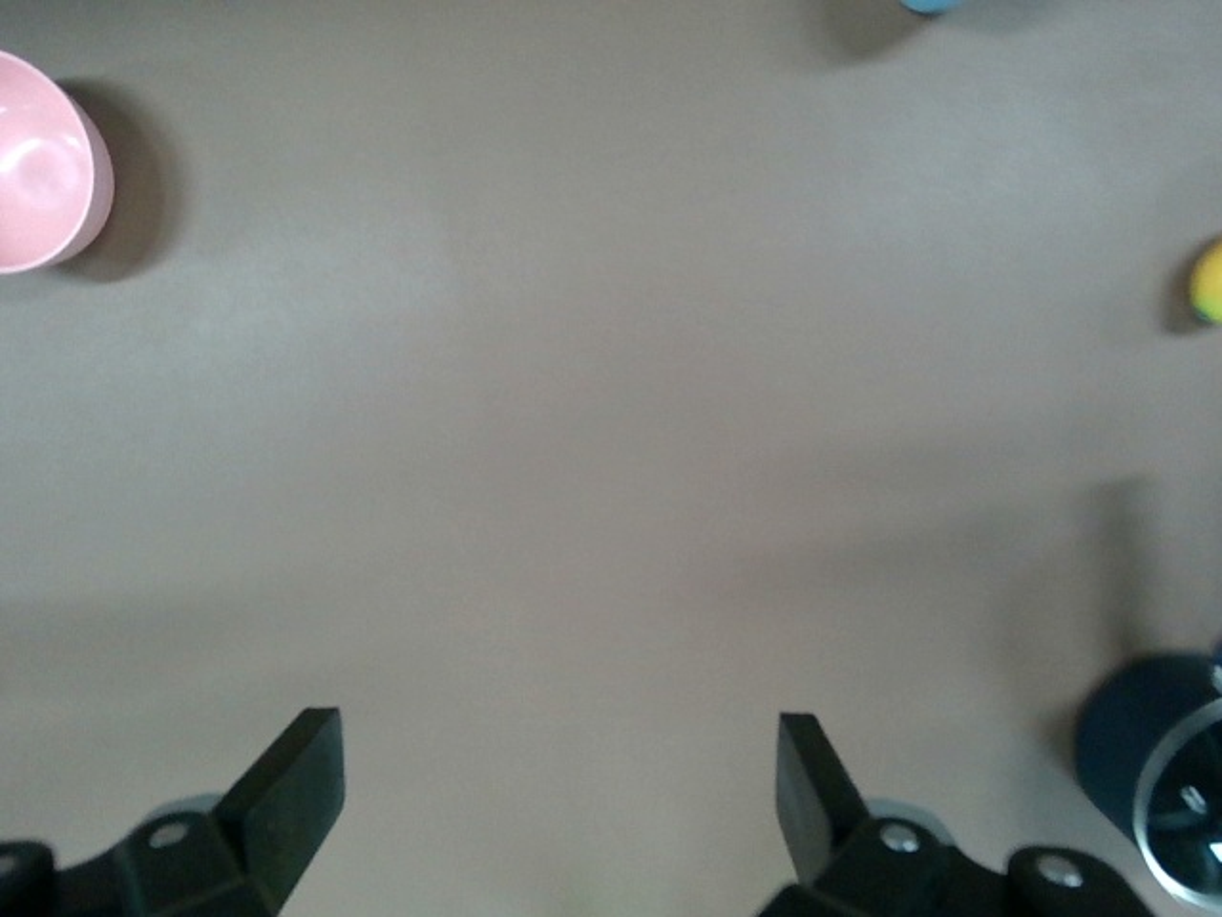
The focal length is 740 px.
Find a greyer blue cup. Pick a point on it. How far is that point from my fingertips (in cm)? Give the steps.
Where the fingertips would meet: pixel (567, 730), depth ≈ 16.4 cm
Greyer blue cup: pixel (1148, 740), depth ≈ 51.2 cm
Ahead = object depth - fingertip depth = 51.2 - 16.4 = 34.8 cm
Right of the fingertips ≈ 38.4 cm
Down from the fingertips ≈ 13.5 cm
Straight-line distance = sqrt(ahead^2 + right^2 + down^2) = sqrt(34.8^2 + 38.4^2 + 13.5^2) = 53.6 cm
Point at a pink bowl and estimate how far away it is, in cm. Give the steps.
Location: (58, 176)
Edges: (57, 86), (57, 262)
Apparent size = 262 - 86 = 176 px
True size ≈ 11.5 cm
Distance = focal length * true size / apparent size = 740 * 11.5 / 176 = 48.4 cm
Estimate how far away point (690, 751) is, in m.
0.593
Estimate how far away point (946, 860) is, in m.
0.100
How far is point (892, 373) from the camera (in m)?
0.544
